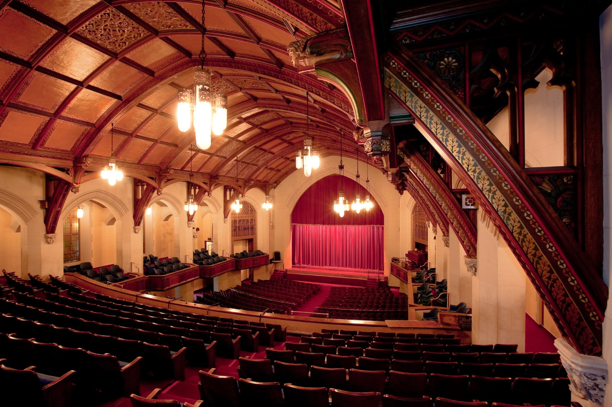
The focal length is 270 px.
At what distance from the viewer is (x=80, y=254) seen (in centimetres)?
1350

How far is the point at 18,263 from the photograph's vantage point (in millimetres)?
10930

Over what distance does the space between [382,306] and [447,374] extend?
7703 millimetres

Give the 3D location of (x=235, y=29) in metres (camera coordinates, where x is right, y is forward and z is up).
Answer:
(-1.26, 4.80, 3.11)

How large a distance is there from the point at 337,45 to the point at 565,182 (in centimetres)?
167

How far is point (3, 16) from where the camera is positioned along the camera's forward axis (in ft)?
15.2

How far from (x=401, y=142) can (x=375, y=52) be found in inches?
130

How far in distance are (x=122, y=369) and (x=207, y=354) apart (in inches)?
43.6

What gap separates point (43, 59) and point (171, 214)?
43.4ft

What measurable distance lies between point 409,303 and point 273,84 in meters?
8.25

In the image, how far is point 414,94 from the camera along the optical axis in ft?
6.02

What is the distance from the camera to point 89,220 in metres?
13.5

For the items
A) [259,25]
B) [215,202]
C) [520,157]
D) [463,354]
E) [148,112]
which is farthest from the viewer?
[215,202]

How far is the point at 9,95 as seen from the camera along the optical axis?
604 cm

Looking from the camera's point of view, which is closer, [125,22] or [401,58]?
[401,58]

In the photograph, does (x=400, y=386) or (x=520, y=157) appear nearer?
(x=520, y=157)

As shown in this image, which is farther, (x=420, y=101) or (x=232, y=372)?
(x=232, y=372)

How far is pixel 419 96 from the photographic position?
71.6 inches

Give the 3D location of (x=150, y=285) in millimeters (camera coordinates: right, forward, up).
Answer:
(-7038, 12234, -3710)

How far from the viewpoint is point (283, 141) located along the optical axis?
51.6 feet

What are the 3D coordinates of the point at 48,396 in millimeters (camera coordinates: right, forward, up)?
(-2323, 2438, -1740)

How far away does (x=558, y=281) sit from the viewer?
1.61 meters

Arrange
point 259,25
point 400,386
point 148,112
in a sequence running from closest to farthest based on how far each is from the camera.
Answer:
point 400,386, point 259,25, point 148,112
